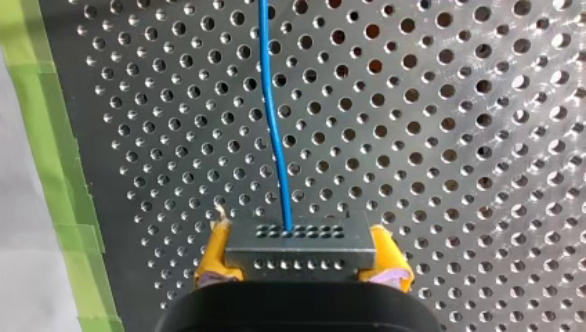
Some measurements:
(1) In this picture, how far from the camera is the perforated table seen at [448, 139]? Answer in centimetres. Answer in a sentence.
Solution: The camera sees the perforated table seen at [448, 139] at a depth of 25.7 cm.
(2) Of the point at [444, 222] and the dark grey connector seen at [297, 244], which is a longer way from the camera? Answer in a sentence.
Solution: Depth comparison of the point at [444, 222] and the dark grey connector seen at [297, 244]: the farther is the point at [444, 222].
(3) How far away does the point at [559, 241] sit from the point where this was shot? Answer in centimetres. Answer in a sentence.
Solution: The estimated depth of the point at [559, 241] from the camera is 26.5 cm.
